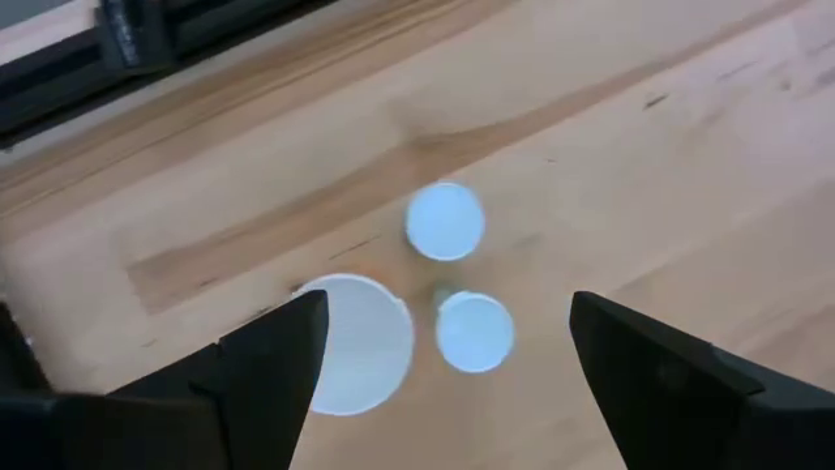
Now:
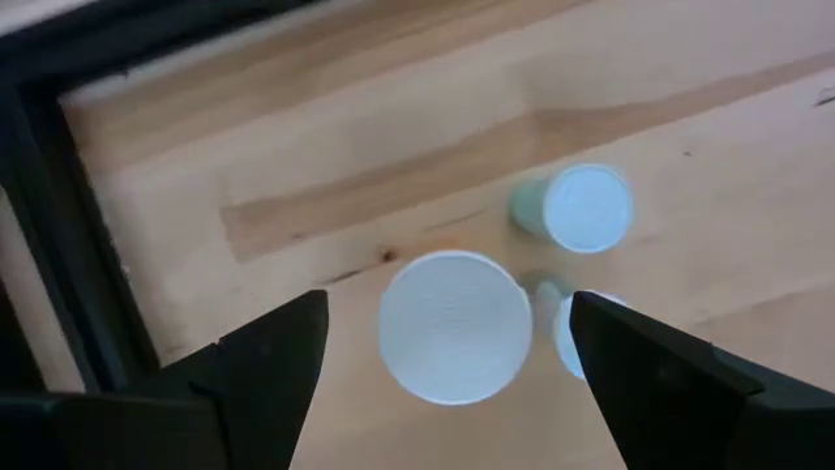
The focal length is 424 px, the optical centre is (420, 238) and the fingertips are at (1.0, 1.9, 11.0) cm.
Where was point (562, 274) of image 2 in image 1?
[458, 282]
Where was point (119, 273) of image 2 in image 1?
[24, 348]
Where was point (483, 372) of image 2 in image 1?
[375, 378]
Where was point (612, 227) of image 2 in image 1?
[470, 235]
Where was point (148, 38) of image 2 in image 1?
[25, 115]
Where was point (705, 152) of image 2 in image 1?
[565, 158]
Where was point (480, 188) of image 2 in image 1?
[373, 215]
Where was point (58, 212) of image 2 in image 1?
out of view
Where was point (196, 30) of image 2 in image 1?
[73, 103]
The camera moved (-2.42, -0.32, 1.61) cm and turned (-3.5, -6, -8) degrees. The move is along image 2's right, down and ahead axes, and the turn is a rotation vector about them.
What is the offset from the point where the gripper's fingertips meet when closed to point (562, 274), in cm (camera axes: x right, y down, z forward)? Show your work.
Match in image 1: (458, 282)
Lens distortion: small
Without the rotation = (458, 282) rotated by (3.5, 6, 8) degrees = (498, 264)
Parallax in x = 498 - 562 = -64 px
Pixels from centre = 498 - 420 = 78 px
Depth = (focal length · move right - pixels from centre · move ahead) / parallax = (424 · (-2.42) - 78 · 1.61) / (-64) = (-1026.08 - 125.58) / (-64) = -1151.66 / (-64) = 18.0 cm
Right of the camera = (x - centre x) · depth / focal length = (562 - 420) · 18.0 / 424 = 6.0 cm
Down from the camera = (y - centre y) · depth / focal length = (274 - 238) · 18.0 / 424 = 1.5 cm
Offset = (right, down, depth) - fingertips = (6.0, 1.5, 18.0) - (1.0, 1.9, 11.0) = (5.0, -0.4, 7.0) cm
If I closed now, would that point be between the fingertips? no
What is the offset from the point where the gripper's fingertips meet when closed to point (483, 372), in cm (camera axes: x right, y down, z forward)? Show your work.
Match in image 1: (375, 378)
Lens distortion: small
Without the rotation = (375, 378) rotated by (3.5, 6, 8) degrees = (403, 345)
Parallax in x = 403 - 483 = -80 px
Pixels from centre = 403 - 420 = -17 px
Depth = (focal length · move right - pixels from centre · move ahead) / parallax = (424 · (-2.42) - (-17) · 1.61) / (-80) = (-1026.08 - (-27.37)) / (-80) = -998.71 / (-80) = 12.5 cm
Right of the camera = (x - centre x) · depth / focal length = (483 - 420) · 12.5 / 424 = 1.9 cm
Down from the camera = (y - centre y) · depth / focal length = (372 - 238) · 12.5 / 424 = 4.0 cm
Offset = (right, down, depth) - fingertips = (1.9, 4.0, 12.5) - (1.0, 1.9, 11.0) = (0.9, 2.1, 1.5) cm
If I closed now, would that point be between the fingertips? no
